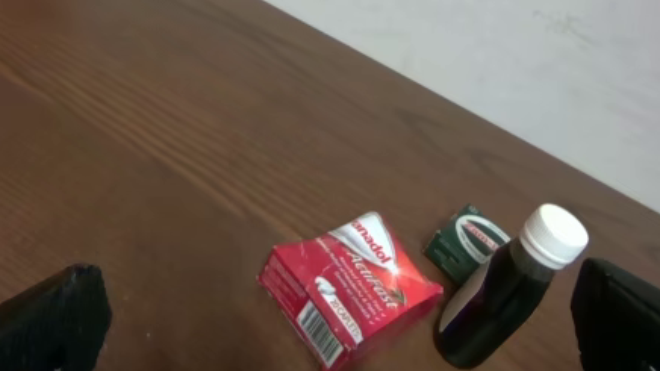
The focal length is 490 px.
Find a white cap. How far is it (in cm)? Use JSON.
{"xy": [553, 233], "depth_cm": 25.8}
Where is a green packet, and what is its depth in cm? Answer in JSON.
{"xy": [462, 247], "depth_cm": 35.6}
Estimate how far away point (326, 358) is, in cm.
25.7
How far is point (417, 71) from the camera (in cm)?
62.7
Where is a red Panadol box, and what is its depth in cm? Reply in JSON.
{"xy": [350, 291], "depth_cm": 26.8}
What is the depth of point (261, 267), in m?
0.30
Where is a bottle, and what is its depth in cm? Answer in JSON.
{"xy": [495, 300], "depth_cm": 27.5}
